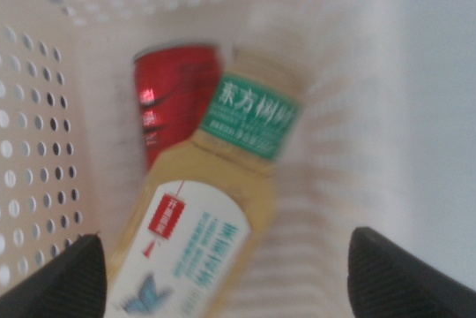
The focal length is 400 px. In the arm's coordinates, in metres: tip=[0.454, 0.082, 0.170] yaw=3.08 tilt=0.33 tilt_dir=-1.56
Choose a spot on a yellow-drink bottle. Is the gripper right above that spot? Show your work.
Yellow-drink bottle: pixel (204, 220)
Spot straight below the gripper: (225, 220)
Offset right in the image ≈ -0.010 m
Offset up in the image ≈ 0.000 m
Image right, in the arm's axes = (cos(yaw), sin(yaw)) = (cos(3.08), sin(3.08)) = (-0.998, 0.062)
Image up, in the arm's axes = (-sin(yaw), cos(yaw)) = (-0.062, -0.998)
Move = offset right · image right + offset up · image up = -0.010 · (-0.998, 0.062) + 0.000 · (-0.062, -0.998) = (0.010, -0.001) m
Goal = tip + move = (0.454, 0.082) + (0.010, -0.001) = (0.464, 0.081) m
Distance to move = √(0.010² + (-0.001)²) = 0.010 m
Lined up (within 0.02 m)? 0.010 < 0.02, so yes
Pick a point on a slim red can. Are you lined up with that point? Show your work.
Slim red can: pixel (168, 97)
Spot straight below the gripper: (225, 220)
Offset right in the image ≈ -0.032 m
Offset up in the image ≈ 0.065 m
Image right, in the arm's axes = (cos(yaw), sin(yaw)) = (cos(3.08), sin(3.08)) = (-0.998, 0.062)
Image up, in the arm's axes = (-sin(yaw), cos(yaw)) = (-0.062, -0.998)
Move = offset right · image right + offset up · image up = -0.032 · (-0.998, 0.062) + 0.065 · (-0.062, -0.998) = (0.028, -0.067) m
Goal = tip + move = (0.454, 0.082) + (0.028, -0.067) = (0.482, 0.015) m
Distance to move = √(0.028² + (-0.067)²) = 0.073 m
Lined up (within 0.02 m)? 0.073 ≥ 0.02, so no
